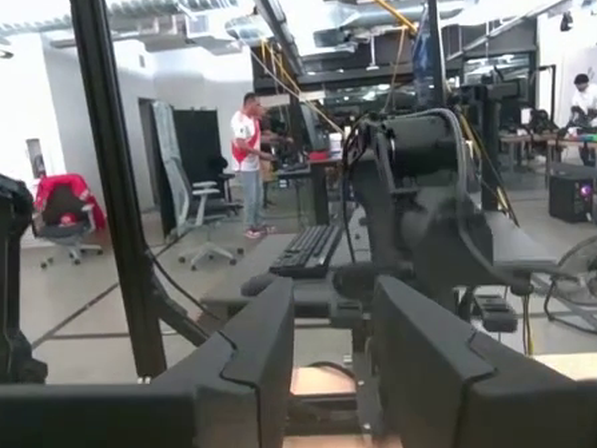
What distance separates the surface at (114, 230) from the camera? Maybe 2.0 feet.
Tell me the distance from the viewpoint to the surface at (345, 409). Close to 2.2 feet.
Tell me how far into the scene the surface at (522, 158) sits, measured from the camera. It's 18.4 feet away.
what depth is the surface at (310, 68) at It's 18.0 feet away.
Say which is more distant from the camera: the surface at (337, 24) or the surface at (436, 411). The more distant is the surface at (337, 24).
